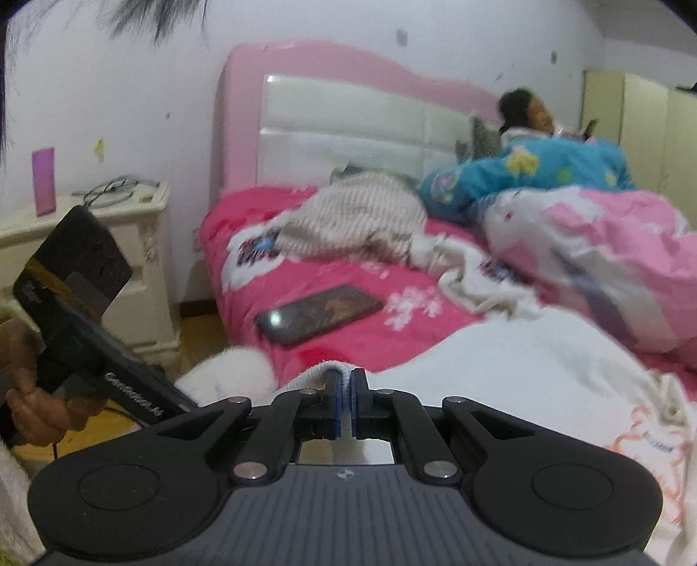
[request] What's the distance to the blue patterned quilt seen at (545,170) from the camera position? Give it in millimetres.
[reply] 703 millimetres
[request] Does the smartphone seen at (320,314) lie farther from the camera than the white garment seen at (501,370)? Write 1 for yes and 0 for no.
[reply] 1
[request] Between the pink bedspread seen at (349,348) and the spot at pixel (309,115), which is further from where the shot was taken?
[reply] the spot at pixel (309,115)
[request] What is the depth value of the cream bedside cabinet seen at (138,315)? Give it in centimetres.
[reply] 67.9 centimetres
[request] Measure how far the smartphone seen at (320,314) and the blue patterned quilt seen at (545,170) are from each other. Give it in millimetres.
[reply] 739 millimetres
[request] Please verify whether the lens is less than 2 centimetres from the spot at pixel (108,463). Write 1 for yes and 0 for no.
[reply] 0
